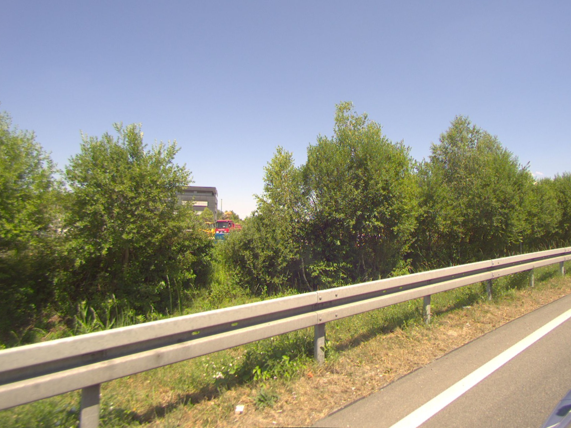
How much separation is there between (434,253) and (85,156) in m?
20.8

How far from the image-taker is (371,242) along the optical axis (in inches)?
756

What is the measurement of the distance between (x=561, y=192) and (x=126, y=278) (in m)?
36.8

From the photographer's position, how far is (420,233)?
2179 cm

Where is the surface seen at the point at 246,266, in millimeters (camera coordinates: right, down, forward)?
(-1909, 2499, 17624)

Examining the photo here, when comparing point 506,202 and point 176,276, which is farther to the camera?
point 506,202

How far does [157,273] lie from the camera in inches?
558

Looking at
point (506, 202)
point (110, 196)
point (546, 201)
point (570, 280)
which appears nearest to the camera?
point (570, 280)

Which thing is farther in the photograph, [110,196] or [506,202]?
[506,202]

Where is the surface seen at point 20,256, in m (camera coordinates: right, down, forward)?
(-9.83, 1.50, 13.57)

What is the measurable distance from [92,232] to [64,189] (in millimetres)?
1568

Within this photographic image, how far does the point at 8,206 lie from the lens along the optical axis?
31.4ft

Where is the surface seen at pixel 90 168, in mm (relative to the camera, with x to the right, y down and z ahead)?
(-5895, -1319, 10985)

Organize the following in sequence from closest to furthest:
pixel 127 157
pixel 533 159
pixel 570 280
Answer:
pixel 570 280 < pixel 127 157 < pixel 533 159

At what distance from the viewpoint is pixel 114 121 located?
11.2 meters

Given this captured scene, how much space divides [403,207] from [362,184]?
2.31 m

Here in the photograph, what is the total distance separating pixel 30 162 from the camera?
10390mm

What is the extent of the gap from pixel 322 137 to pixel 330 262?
20.4 feet

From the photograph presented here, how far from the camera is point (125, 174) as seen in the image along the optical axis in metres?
10.3

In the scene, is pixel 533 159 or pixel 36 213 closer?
pixel 36 213

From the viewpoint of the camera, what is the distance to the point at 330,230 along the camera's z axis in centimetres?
1768

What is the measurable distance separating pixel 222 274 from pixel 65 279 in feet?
19.2

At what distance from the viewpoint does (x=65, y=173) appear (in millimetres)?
11749
